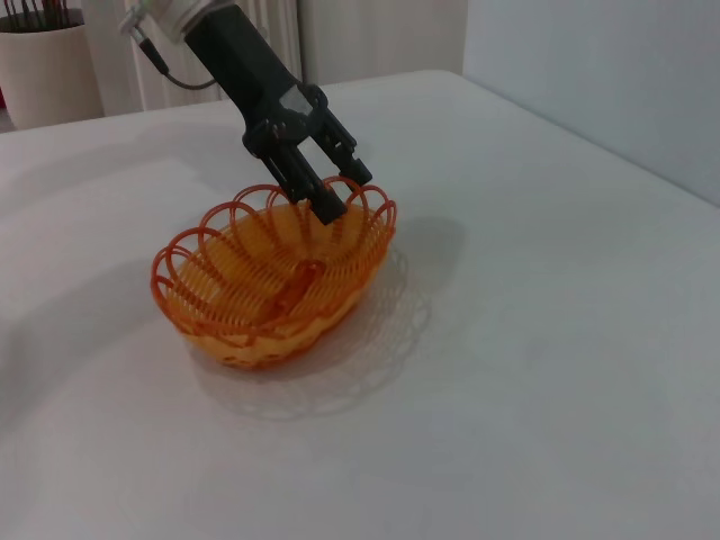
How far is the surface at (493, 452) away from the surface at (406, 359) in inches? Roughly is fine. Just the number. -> 3
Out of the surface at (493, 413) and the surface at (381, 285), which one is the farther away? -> surface at (381, 285)
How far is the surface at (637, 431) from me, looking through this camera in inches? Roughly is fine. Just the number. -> 15
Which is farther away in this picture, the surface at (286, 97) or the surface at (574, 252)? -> surface at (574, 252)
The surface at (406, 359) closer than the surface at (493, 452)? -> Nope
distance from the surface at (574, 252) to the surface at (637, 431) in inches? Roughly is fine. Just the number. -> 7
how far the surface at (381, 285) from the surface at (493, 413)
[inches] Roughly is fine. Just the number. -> 6
